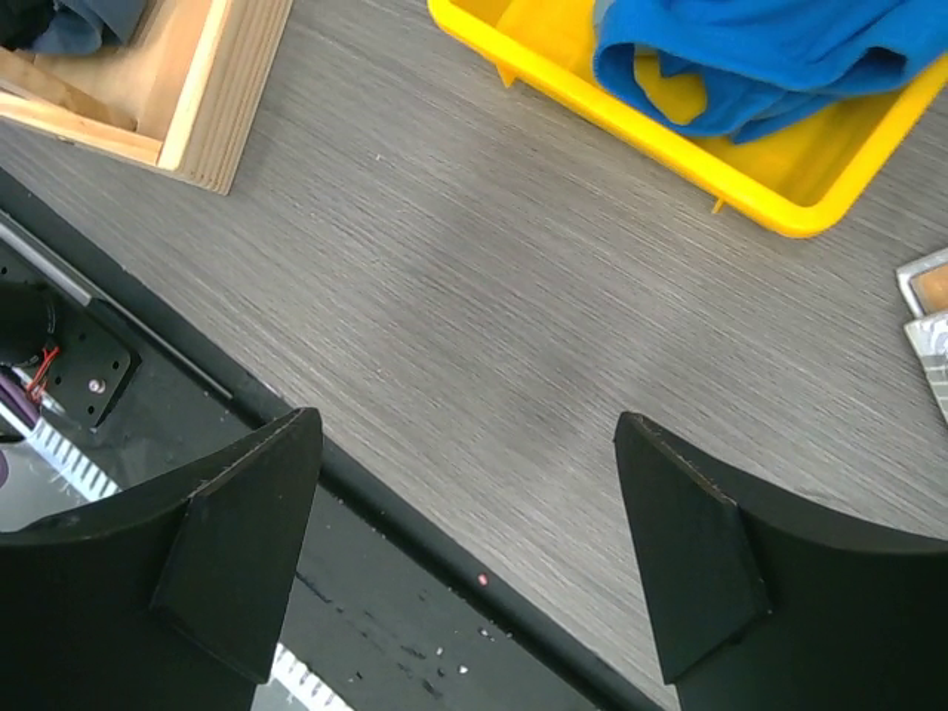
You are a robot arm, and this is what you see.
required lateral move for the yellow bin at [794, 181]: Right.
the fabric at [775, 59] sideways correction: 13.9 centimetres to the right.
the yellow bin approach depth from the jaw tips: 19.8 centimetres.
end effector approach distance the fabric at [775, 59]: 19.0 centimetres.
